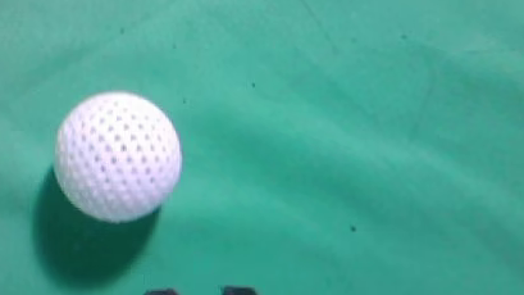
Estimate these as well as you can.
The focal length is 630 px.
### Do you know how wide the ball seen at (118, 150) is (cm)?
3.9

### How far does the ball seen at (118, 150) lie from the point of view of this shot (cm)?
18.2

